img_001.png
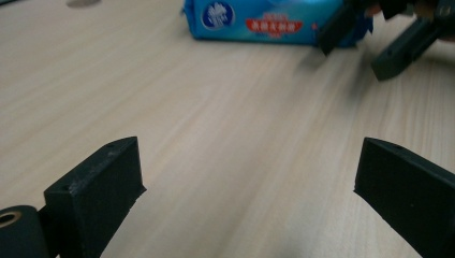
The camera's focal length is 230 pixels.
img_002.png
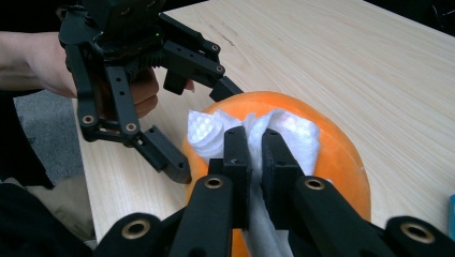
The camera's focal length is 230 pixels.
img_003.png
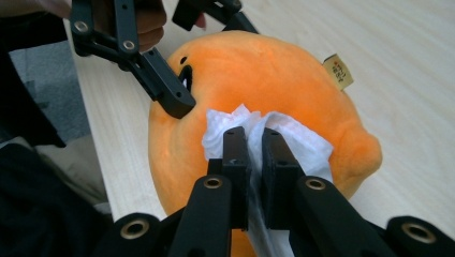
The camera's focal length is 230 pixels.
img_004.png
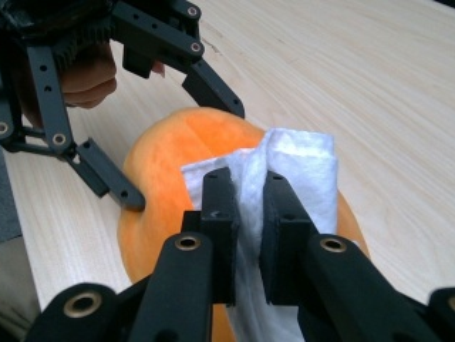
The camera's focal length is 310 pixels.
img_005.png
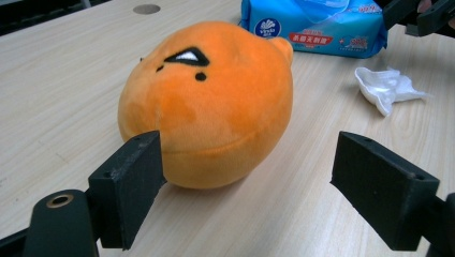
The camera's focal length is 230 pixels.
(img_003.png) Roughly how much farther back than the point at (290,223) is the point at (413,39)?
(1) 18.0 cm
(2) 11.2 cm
1
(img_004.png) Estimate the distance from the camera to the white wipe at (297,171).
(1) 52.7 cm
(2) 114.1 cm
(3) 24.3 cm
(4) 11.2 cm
4
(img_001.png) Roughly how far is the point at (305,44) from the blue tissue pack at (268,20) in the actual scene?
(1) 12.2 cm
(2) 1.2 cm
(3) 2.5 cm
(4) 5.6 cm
4
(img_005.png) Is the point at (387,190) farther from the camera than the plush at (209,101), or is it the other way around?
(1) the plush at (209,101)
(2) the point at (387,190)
1
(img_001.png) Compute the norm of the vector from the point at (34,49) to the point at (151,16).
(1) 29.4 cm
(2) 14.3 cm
2
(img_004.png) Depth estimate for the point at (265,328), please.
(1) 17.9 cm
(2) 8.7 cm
2
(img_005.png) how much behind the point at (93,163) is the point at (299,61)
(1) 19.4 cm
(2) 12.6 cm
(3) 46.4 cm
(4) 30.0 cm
2
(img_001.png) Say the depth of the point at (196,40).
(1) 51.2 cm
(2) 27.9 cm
2
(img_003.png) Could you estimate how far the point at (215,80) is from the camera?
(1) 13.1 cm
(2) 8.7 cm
1
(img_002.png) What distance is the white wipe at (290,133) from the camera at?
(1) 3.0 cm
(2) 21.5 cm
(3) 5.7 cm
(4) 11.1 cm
4
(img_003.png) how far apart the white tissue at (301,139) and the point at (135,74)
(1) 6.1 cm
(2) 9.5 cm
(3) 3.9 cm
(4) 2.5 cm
2
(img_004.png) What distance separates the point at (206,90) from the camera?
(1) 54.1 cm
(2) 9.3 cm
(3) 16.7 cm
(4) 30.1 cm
3
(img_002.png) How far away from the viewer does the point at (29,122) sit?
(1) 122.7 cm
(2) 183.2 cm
1
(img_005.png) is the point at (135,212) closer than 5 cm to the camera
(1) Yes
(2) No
2
